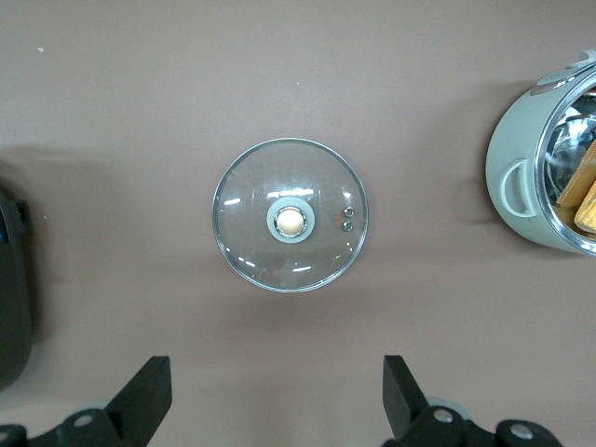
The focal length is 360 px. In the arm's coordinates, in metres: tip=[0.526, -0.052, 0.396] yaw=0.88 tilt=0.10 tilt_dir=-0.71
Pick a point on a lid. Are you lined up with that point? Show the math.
Lid: pixel (291, 209)
Spot straight below the gripper: (294, 225)
Gap right in the picture: about -0.004 m
Gap up in the picture: about 0.022 m
Picture right, in the arm's axes = (cos(yaw), sin(yaw)) = (cos(0.88), sin(0.88)) = (0.637, 0.771)
Picture up, in the arm's axes = (-sin(yaw), cos(yaw)) = (-0.771, 0.637)
Move = gap right * picture right + gap up * picture up = -0.004 * (0.637, 0.771) + 0.022 * (-0.771, 0.637) = (-0.020, 0.011) m
New position = tip + move = (0.526, -0.052) + (-0.020, 0.011) = (0.506, -0.041) m
Length of the move = sqrt((-0.020)^2 + 0.011^2) = 0.023 m
Lined up (within 0.02 m)? 0.023 >= 0.02, so no
